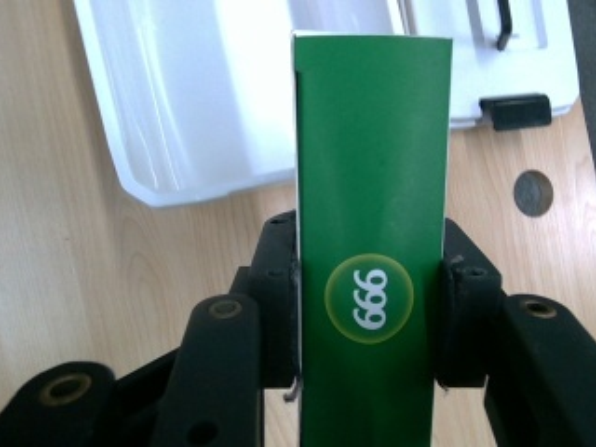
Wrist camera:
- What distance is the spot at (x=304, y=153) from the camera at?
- 7.8 centimeters.
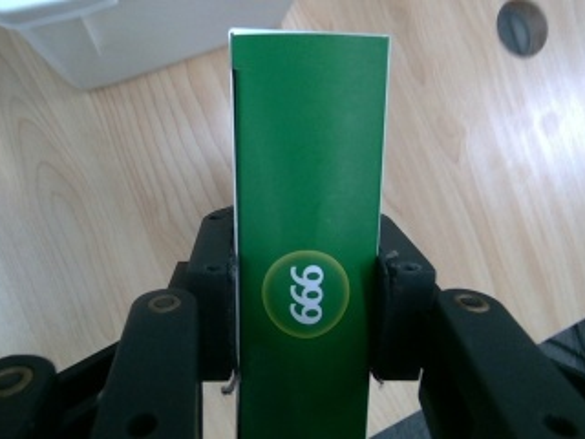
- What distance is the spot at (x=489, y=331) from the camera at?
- 6.8 centimeters.
